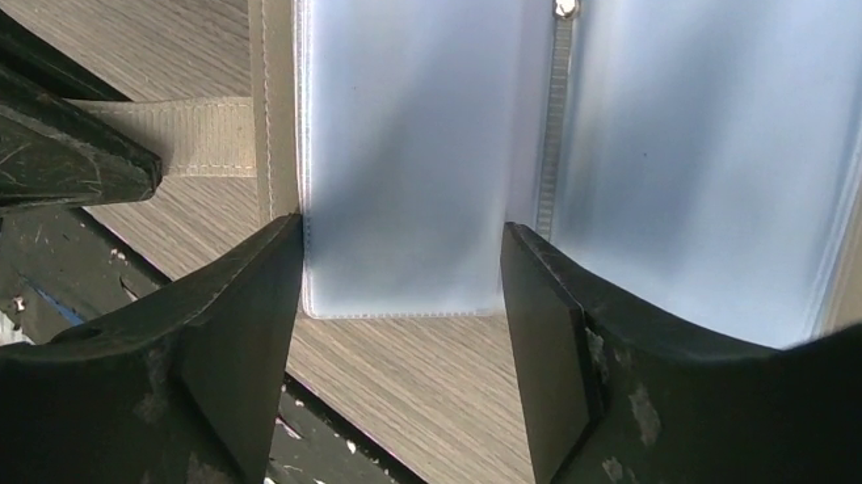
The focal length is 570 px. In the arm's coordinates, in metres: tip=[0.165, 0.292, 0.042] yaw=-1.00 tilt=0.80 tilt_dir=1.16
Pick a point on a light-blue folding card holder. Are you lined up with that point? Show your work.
Light-blue folding card holder: pixel (270, 25)
Spot straight below the gripper: (396, 235)
Gap right in the image ≈ -0.028 m
Gap up in the image ≈ 0.053 m
Image right, in the arm's axes = (cos(yaw), sin(yaw)) = (cos(-1.00), sin(-1.00)) = (0.540, -0.841)
Image up, in the arm's axes = (-sin(yaw), cos(yaw)) = (0.841, 0.540)
Move = gap right × image right + gap up × image up = -0.028 × (0.540, -0.841) + 0.053 × (0.841, 0.540) = (0.029, 0.052) m
New position = tip + move = (0.165, 0.292) + (0.029, 0.052) = (0.194, 0.344) m
Length of the move = √(0.029² + 0.052²) = 0.060 m
Lined up (within 0.02 m)? 0.060 ≥ 0.02, so no
